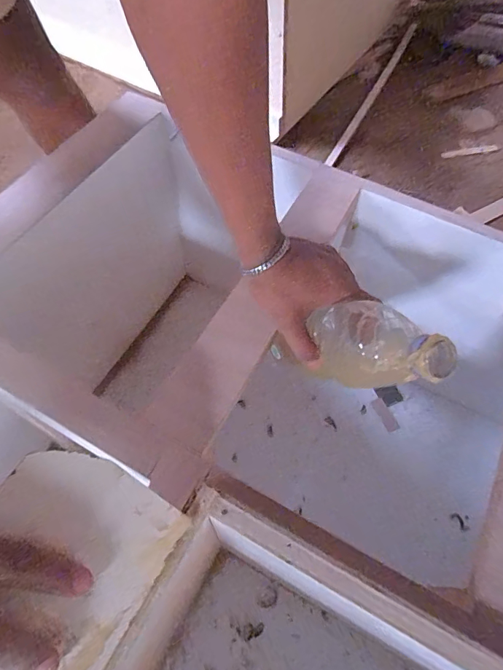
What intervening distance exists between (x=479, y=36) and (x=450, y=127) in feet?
1.671

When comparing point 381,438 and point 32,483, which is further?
point 381,438

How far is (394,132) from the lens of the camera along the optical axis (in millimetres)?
1553

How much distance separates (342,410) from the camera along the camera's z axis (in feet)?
2.487

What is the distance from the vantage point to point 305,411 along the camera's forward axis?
0.754 meters

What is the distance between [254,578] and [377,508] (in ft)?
0.739

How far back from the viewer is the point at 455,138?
1332mm

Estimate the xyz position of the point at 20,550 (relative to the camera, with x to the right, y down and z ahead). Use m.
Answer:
(-0.128, 0.120, 0.234)

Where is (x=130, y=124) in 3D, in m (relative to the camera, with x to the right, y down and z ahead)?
(-0.156, -0.272, 0.548)

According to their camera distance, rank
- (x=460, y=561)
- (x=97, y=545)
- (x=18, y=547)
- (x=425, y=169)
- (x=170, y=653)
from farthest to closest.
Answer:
(x=425, y=169) → (x=460, y=561) → (x=170, y=653) → (x=97, y=545) → (x=18, y=547)

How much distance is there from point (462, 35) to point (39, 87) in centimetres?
167.7

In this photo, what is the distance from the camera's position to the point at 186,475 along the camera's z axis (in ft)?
1.113

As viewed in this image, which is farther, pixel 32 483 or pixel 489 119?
pixel 489 119

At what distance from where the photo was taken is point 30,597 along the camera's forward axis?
0.751 ft

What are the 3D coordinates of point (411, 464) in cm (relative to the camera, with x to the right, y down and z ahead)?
(27.2, 22.0, 72.1)

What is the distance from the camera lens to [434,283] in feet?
1.892

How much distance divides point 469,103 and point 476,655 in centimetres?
146.7

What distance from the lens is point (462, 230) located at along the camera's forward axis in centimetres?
48.0

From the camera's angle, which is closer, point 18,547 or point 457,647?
point 18,547

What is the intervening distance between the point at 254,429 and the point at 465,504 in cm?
35.8

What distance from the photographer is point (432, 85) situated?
4.654ft

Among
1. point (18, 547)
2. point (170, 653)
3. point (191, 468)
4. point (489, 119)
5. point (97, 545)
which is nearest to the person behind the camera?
point (18, 547)

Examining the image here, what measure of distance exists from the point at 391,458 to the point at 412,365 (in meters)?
0.481
